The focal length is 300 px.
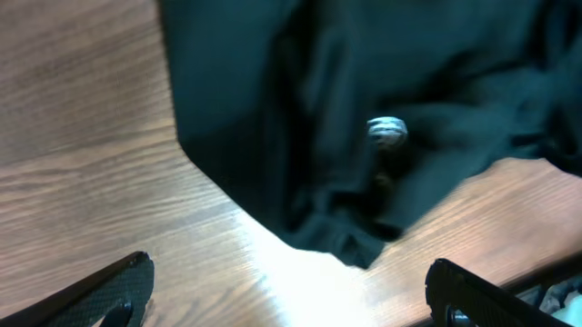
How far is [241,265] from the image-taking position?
25.3 centimetres

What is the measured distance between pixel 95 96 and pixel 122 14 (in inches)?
1.82

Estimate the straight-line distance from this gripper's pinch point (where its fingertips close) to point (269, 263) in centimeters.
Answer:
17.6

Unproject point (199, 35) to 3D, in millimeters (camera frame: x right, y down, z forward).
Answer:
(-48, -66, 152)

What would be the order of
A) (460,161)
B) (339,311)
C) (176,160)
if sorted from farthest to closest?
(339,311) → (176,160) → (460,161)

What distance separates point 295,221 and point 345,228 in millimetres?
29

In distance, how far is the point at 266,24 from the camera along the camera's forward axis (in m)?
0.150

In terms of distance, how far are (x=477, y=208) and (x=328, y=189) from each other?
244 millimetres

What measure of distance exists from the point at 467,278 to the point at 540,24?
20.9cm

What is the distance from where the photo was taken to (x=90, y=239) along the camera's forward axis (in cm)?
19.9

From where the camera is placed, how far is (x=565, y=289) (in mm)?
424

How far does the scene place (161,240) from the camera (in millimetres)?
216

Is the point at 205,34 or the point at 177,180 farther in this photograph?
the point at 177,180

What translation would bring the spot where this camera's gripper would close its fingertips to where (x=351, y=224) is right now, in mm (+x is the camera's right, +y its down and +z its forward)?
(33, -1, 66)

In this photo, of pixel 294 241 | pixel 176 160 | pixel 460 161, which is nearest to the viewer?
pixel 460 161

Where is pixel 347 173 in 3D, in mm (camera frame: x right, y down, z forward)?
(28, 4, 147)

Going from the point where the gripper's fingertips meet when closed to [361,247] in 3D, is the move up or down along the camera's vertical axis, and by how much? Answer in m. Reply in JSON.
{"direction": "down", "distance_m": 0.033}

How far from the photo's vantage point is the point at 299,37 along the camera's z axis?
0.471 ft

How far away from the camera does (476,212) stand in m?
0.316

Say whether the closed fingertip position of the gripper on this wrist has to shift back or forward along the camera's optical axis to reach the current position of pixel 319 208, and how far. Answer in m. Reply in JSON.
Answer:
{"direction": "forward", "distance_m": 0.065}

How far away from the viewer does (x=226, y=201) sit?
8.54 inches

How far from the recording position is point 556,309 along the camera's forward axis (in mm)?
429

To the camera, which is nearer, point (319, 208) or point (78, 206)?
point (319, 208)

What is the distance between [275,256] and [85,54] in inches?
7.79

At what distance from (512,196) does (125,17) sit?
0.387 m

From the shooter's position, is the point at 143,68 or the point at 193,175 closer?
the point at 143,68

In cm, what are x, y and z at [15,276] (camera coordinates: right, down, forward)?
(-18.5, 7.5, 19.6)
